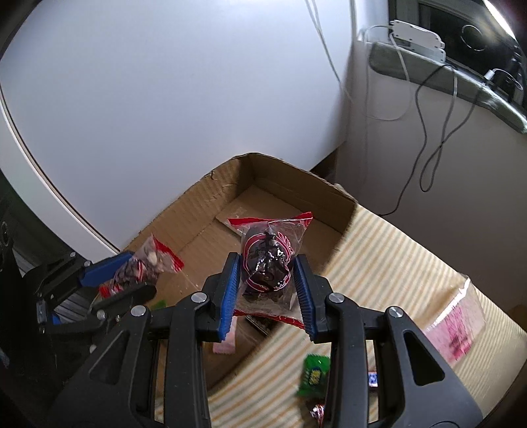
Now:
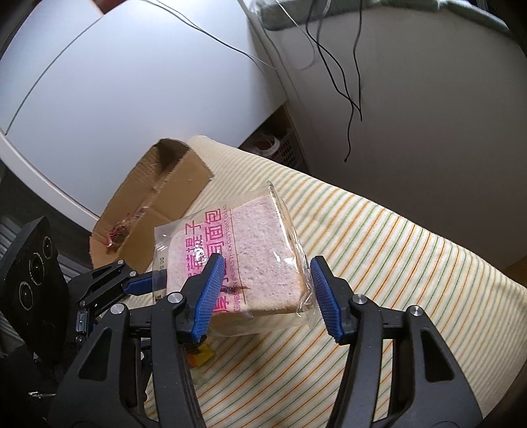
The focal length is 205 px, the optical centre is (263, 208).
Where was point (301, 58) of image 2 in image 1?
[388, 110]
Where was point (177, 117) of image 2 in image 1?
[261, 125]
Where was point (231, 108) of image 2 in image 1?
[307, 135]
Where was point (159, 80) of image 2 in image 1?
[262, 65]
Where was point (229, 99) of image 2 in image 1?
[310, 125]
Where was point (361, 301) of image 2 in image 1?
on the gripper
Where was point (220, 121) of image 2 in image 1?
[294, 147]
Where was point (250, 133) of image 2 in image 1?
[310, 168]
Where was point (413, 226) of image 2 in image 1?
[495, 302]
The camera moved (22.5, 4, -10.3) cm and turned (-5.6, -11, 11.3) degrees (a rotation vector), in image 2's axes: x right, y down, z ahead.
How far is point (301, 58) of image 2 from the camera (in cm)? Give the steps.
Match in image 1: (388, 110)
Lens distortion: too large to triangulate
Estimated depth ~ 41.1 cm
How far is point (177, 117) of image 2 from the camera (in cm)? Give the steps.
Match in image 1: (261, 125)
Lens distortion: too large to triangulate
Estimated depth ~ 40.8 cm
